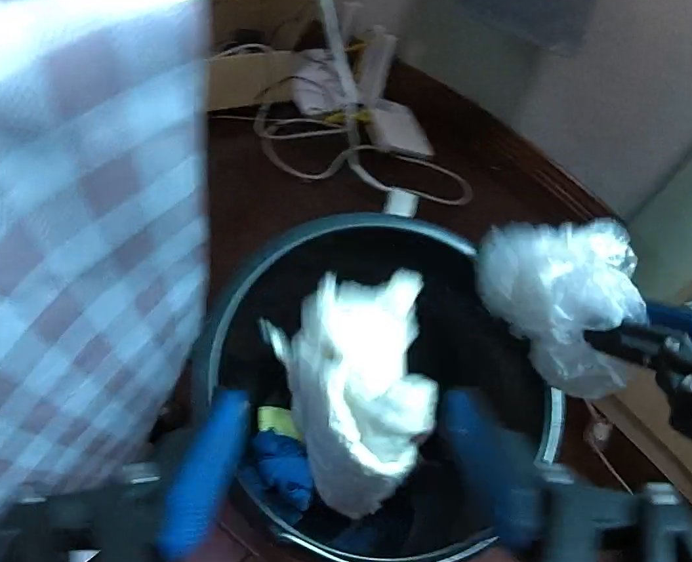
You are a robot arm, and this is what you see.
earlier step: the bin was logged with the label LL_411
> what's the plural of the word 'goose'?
geese
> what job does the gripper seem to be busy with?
it looks like crumpled trash is being dropped into a bin.
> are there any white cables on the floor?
yes, some white cables are looped on the floor near the back.
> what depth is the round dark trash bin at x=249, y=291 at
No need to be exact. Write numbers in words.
twenty-five centimetres
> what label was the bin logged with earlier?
it was logged as LL_411.
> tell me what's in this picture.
a gripper is over a round dark container with crumpled white stuff in it, with a checked cloth on the left and white cables on the floor behind.
